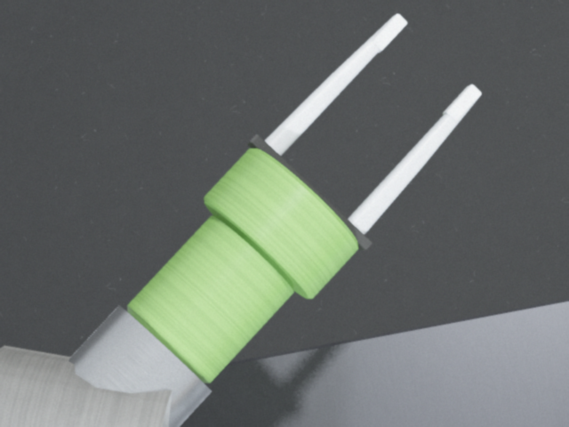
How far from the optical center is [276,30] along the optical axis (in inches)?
81.64

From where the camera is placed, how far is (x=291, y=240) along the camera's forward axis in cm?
104.4

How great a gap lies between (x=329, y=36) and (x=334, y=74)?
3.249ft

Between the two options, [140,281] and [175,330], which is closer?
[175,330]

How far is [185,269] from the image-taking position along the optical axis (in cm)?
105.6

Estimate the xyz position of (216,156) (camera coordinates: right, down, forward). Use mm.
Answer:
(-71, -60, 2055)

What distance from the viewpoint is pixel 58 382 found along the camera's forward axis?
103.8 cm

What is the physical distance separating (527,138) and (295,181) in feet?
3.38

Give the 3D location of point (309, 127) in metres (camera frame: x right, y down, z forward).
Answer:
(0.026, -0.089, 2.056)

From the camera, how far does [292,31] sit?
207.3cm

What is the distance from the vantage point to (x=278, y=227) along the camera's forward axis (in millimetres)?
1043

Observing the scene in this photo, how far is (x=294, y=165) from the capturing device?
6.727 ft

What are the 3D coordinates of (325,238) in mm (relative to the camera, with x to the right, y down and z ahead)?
(22, 14, 1052)

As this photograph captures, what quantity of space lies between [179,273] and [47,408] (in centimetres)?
10.1

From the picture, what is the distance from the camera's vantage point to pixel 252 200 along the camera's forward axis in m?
1.05

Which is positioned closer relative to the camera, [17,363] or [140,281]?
[17,363]

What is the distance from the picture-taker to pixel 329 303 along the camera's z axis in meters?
2.03

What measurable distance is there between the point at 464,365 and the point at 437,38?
2.646 feet

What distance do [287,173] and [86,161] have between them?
3.391 feet

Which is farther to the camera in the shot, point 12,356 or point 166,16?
point 166,16

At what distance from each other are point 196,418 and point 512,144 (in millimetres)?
815
